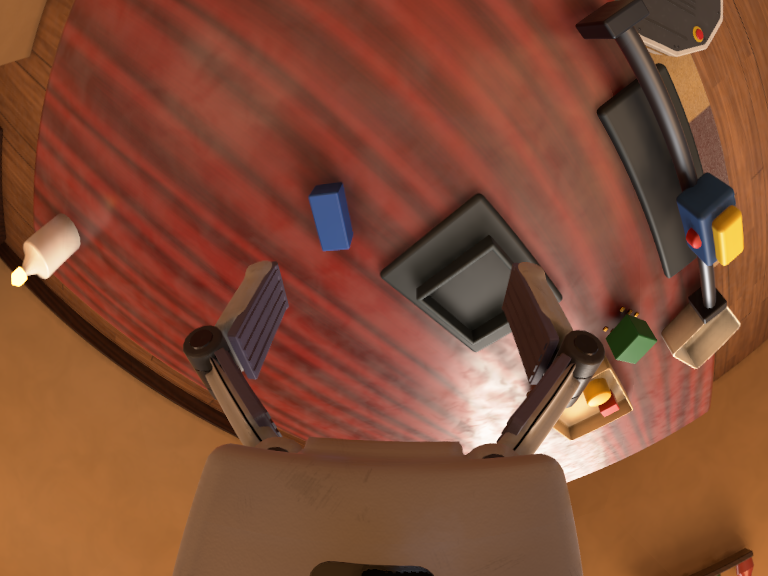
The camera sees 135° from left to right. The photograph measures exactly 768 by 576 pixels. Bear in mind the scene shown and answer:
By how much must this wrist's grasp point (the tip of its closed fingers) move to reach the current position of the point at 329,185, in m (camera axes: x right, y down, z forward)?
(-0.055, -0.093, 0.154)

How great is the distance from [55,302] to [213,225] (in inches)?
102.92

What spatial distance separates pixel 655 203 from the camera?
259 mm

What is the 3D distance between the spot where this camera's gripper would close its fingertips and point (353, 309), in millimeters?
266

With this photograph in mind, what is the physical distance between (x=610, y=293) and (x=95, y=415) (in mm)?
2696

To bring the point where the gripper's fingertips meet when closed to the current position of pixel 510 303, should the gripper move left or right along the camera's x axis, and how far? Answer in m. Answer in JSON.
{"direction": "right", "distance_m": 0.048}

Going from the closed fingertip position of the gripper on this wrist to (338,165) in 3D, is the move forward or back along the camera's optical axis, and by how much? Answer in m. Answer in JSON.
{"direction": "forward", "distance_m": 0.149}

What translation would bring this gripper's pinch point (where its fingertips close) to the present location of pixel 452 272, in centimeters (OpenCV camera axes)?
(6.3, -1.3, 18.0)

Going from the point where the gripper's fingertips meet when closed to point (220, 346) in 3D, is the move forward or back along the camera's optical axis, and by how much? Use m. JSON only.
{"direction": "back", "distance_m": 0.043}

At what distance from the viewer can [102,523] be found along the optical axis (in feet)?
3.647

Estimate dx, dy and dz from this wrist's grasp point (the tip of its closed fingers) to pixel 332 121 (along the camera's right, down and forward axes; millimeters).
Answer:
(-50, -144, 123)

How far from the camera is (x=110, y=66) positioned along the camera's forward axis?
0.204 meters

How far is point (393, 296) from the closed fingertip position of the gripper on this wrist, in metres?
0.244

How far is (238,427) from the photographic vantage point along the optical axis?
3.06 inches

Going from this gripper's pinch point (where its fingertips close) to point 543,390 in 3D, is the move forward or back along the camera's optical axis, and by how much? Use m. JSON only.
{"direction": "back", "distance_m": 0.059}

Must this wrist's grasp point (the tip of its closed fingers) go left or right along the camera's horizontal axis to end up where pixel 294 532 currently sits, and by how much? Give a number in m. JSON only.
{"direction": "left", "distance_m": 0.019}

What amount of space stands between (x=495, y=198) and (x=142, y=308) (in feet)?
1.762

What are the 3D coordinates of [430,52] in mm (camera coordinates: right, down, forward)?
(38, -191, 215)

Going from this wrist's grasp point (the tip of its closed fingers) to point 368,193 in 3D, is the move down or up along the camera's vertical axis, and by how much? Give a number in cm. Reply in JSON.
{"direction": "up", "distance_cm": 8.8}

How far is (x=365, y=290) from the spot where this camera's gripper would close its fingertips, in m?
0.242
